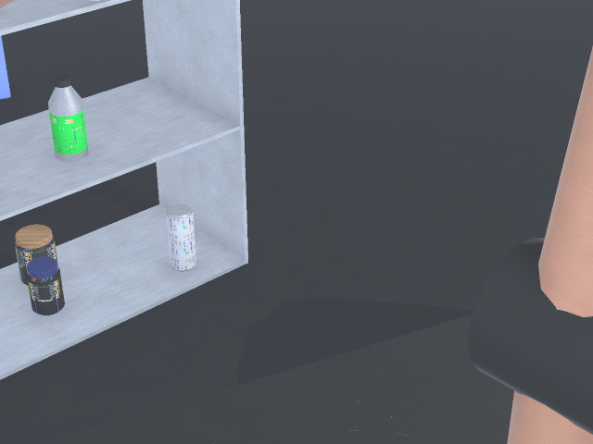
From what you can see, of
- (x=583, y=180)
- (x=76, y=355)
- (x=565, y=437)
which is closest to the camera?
(x=583, y=180)

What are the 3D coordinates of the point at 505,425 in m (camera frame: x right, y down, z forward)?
(0.178, 0.174, 0.903)

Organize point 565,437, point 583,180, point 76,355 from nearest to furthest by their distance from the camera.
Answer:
point 583,180 → point 565,437 → point 76,355

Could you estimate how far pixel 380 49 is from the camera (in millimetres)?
3200

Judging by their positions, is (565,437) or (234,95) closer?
(565,437)

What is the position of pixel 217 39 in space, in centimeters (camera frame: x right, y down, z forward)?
(-15.0, -34.5, 199.6)

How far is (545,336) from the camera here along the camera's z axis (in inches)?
25.33

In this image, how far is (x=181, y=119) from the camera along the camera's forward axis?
2.063 m

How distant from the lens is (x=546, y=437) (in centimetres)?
68.4

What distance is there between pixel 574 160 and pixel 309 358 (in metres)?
1.360

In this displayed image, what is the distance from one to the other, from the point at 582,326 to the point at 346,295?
1484 mm

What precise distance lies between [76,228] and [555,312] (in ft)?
5.933

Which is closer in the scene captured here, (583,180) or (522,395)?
(583,180)

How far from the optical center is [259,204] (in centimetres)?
241.6

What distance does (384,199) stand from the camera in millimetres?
2435

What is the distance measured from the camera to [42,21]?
166.3cm

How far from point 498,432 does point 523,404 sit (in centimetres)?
21.4

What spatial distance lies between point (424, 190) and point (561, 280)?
6.043 ft

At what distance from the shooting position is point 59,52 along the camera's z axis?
3191 millimetres

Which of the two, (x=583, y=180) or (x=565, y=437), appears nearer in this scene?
(x=583, y=180)

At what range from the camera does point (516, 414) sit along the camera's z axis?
2.318 ft

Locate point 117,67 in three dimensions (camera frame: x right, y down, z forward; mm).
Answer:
(-525, -454, 3094)

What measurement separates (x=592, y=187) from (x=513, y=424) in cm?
19.0
